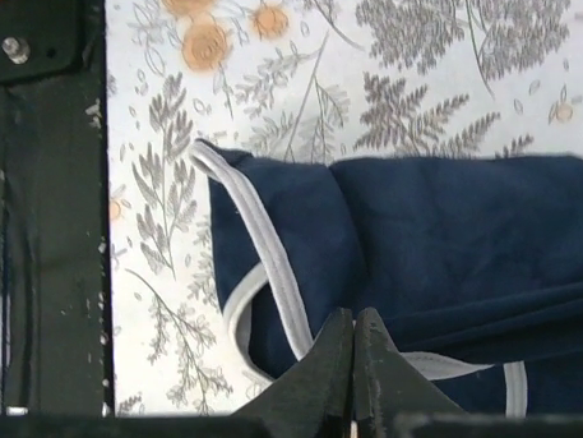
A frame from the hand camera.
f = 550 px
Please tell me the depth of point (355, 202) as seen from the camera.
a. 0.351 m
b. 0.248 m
b.
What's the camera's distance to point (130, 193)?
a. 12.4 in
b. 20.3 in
a.
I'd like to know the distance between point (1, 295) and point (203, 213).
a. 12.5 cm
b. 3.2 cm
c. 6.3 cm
a.
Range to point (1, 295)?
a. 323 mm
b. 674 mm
a.
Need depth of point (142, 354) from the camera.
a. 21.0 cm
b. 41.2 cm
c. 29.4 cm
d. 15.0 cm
c.
